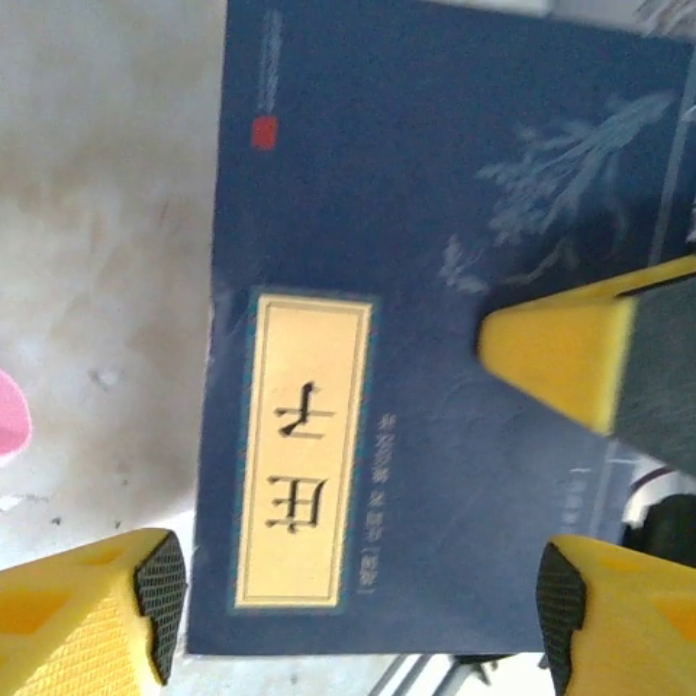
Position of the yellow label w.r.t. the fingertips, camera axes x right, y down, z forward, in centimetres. (-1.8, -0.7, 6.5)
